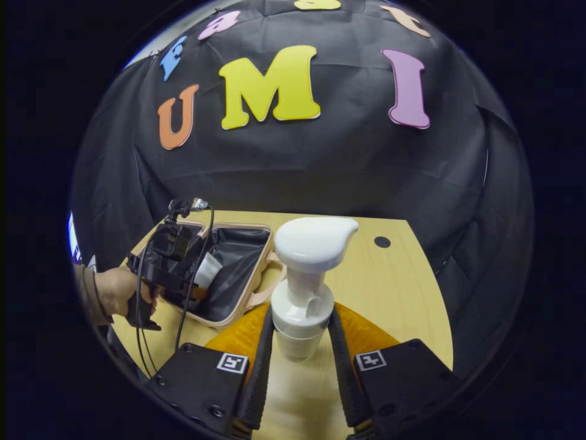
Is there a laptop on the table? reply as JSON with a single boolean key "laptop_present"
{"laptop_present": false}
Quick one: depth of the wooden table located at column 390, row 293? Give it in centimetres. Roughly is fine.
about 41 centimetres
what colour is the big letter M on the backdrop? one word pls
Yellow
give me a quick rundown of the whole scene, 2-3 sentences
A gripper with black and orange fingers is at the bottom of a fisheye view, with a white pump-top bottle between its fingers. Behind it is a light wooden table with an open, dark-lined case on the left, where a person's hand is holding another black device with cables. A black cloth backdrop with colourful letters, including a large U, M and I, hangs behind the table.
